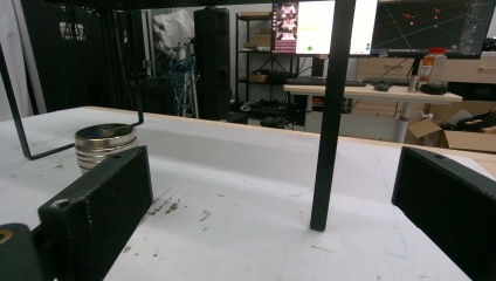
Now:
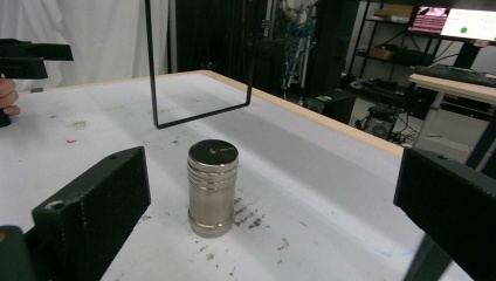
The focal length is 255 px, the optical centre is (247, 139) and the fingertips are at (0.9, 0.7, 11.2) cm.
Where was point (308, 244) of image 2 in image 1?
[229, 208]
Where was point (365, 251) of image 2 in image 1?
[280, 198]
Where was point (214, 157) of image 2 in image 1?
[108, 133]
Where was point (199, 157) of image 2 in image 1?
[89, 136]
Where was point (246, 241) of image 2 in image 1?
[165, 224]
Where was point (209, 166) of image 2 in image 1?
[103, 140]
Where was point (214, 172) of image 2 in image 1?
[110, 147]
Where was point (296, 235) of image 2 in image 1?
[216, 205]
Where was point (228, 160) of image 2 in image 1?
[125, 133]
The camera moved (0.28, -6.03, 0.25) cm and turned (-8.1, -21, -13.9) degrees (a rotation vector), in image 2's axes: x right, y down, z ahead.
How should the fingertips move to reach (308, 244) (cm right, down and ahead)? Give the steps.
Match in image 1: (229, 208)
Lens distortion: small
Corrected for the turn = (229, 208) rotated by (8.1, 21, 13.9) degrees = (311, 177)
Disparity in y = 177 - 244 = -67 px
Pixels from centre = 177 - 139 = 38 px
Depth = (focal length * move down - pixels from centre * move ahead) / disparity = (255 * (-6.03) - 38 * 0.25) / (-67) = (-1537.65 - 9.5) / (-67) = -1547.15 / (-67) = 23.1 cm
Right of the camera = (x - centre x) * depth / focal length = (308 - 247) * 23.1 / 255 = 5.5 cm
Down from the camera = (y - centre y) * depth / focal length = (244 - 139) * 23.1 / 255 = 9.5 cm
From the fingertips = (right, down, depth) - fingertips = (5.5, 9.5, 23.1) - (0.9, 0.7, 11.2) = (4.6, 8.8, 11.9) cm
Between the fingers? no
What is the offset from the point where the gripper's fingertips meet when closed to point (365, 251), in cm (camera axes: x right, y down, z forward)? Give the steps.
Match in image 1: (280, 198)
Lens distortion: small
Corrected for the turn = (280, 198) rotated by (8.1, 21, 13.9) degrees = (368, 184)
Disparity in y = 184 - 251 = -67 px
Pixels from centre = 184 - 139 = 45 px
Depth = (focal length * move down - pixels from centre * move ahead) / disparity = (255 * (-6.03) - 45 * 0.25) / (-67) = (-1537.65 - 11.25) / (-67) = -1548.9 / (-67) = 23.1 cm
Right of the camera = (x - centre x) * depth / focal length = (365 - 247) * 23.1 / 255 = 10.7 cm
Down from the camera = (y - centre y) * depth / focal length = (251 - 139) * 23.1 / 255 = 10.1 cm
From the fingertips = (right, down, depth) - fingertips = (10.7, 10.1, 23.1) - (0.9, 0.7, 11.2) = (9.8, 9.4, 11.9) cm
Between the fingers? no
